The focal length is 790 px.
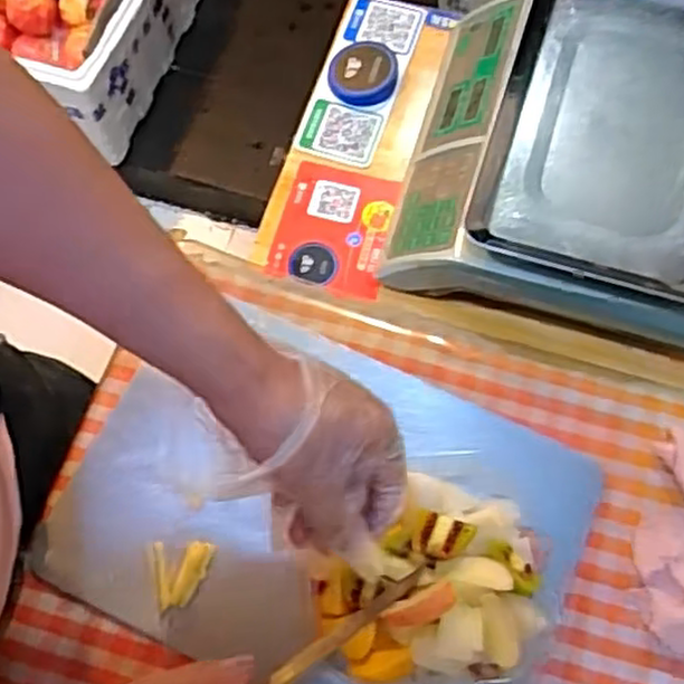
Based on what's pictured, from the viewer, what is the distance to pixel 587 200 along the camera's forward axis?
28.89 inches

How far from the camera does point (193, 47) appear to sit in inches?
68.48

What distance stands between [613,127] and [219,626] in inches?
22.34

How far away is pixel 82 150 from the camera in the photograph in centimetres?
36.2

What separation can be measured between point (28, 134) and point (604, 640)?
1.531 feet

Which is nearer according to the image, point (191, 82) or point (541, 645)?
point (541, 645)

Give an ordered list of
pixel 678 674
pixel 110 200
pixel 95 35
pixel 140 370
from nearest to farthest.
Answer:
1. pixel 110 200
2. pixel 678 674
3. pixel 140 370
4. pixel 95 35

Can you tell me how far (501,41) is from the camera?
2.758 ft

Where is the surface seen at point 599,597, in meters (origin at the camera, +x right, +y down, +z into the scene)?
(0.177, 0.175, 0.543)

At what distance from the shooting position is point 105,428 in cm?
57.8

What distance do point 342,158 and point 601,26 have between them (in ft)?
0.976

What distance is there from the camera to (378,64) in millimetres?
901

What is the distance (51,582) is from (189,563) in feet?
0.312

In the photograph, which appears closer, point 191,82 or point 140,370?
point 140,370

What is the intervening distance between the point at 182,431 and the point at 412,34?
0.605 m

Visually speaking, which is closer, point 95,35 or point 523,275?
point 523,275

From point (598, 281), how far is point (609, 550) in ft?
0.821

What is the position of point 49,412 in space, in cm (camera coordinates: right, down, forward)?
(-22.7, 5.5, 61.8)

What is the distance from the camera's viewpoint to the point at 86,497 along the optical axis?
56.1 centimetres

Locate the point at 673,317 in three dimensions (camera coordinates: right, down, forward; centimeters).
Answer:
(29.6, -2.2, 70.7)

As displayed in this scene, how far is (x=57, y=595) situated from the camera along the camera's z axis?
21.06 inches

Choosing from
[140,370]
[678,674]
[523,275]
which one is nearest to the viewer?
[678,674]

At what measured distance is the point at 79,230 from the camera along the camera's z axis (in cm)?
36.6
